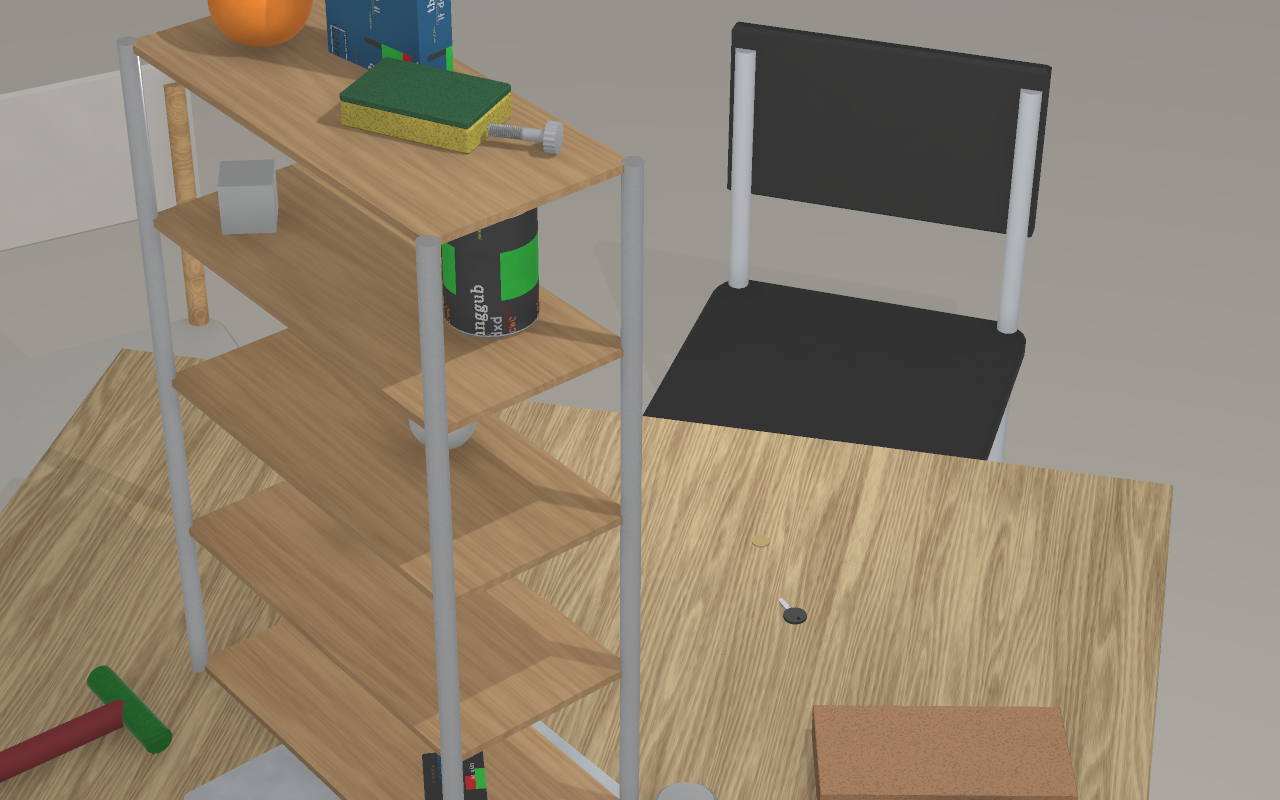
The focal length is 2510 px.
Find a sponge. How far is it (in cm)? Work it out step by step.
Location: (425, 104)
Edges: (346, 88), (502, 121)
Size in the image = √((502 - 346)² + (121 - 88)²) = 159 px
True size ≈ 11.8 cm
Distance from the camera = focal length · true size / size in the image = 2510 · 11.8 / 159 = 186.3 cm
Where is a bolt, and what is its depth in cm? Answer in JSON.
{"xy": [532, 134], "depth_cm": 182.6}
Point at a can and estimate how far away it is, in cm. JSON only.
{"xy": [493, 278], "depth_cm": 188.4}
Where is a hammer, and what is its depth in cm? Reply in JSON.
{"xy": [91, 726], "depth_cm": 223.6}
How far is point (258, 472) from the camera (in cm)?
260.1
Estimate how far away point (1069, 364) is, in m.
4.19
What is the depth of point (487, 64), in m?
5.12
